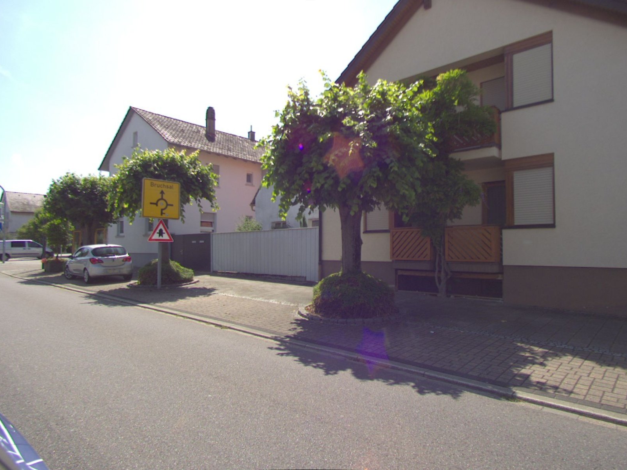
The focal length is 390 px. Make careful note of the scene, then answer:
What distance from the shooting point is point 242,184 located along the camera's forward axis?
2487 centimetres

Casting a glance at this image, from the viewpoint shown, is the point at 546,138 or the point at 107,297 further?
the point at 107,297

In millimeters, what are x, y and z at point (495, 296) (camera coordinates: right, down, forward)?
(4472, 1462, 9630)

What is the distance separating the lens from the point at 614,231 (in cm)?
805

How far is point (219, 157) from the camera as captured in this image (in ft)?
77.5

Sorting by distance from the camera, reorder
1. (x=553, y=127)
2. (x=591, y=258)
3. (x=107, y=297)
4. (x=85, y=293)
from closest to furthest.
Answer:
(x=591, y=258)
(x=553, y=127)
(x=107, y=297)
(x=85, y=293)

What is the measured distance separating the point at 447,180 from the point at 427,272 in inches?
110

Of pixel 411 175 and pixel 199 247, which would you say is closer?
pixel 411 175

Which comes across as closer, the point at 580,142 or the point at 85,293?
the point at 580,142

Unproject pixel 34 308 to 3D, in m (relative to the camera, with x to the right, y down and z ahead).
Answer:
(-6.31, 1.62, 8.84)

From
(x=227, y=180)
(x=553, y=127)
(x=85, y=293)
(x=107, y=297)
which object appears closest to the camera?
(x=553, y=127)

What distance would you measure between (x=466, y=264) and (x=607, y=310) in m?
2.93

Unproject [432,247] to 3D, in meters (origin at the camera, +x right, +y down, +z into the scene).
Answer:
(3.16, 0.32, 10.38)

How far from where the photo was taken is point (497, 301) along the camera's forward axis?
372 inches

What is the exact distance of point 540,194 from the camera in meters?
9.02

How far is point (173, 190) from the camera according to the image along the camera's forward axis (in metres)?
13.2

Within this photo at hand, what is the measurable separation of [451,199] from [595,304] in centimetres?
362

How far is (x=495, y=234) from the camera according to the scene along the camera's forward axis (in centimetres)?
923

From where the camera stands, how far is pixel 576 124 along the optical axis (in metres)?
8.53

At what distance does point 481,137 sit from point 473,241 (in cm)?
248

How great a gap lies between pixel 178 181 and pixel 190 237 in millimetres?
6437

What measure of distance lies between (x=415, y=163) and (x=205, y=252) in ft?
44.3

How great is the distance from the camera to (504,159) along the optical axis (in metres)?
10.2
